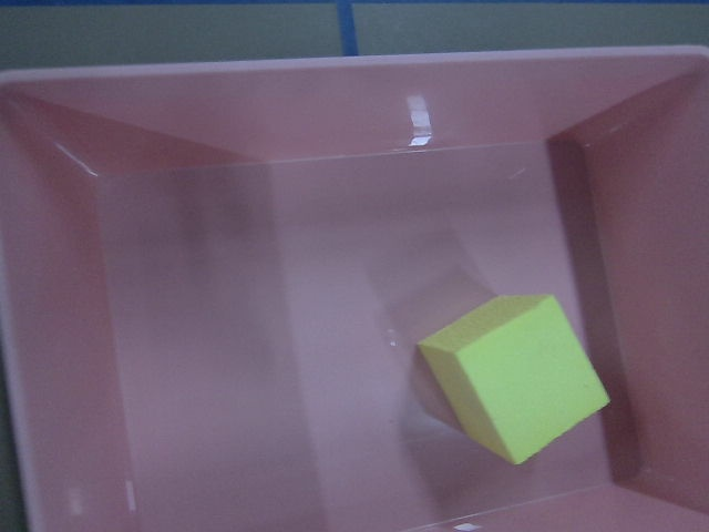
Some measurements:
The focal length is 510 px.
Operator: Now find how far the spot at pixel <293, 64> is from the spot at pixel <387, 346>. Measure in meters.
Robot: Straight line: 0.167 m.
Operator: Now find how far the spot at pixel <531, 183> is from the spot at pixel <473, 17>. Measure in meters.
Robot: Straight line: 0.116 m.
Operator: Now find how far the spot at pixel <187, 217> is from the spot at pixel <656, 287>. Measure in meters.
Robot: Straight line: 0.274 m.
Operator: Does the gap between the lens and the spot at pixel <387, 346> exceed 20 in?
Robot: No.
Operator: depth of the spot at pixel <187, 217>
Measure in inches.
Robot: The camera is 11.4 in from the spot at pixel <187, 217>.
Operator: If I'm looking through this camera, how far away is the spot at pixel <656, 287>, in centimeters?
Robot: 30.0 cm, roughly.
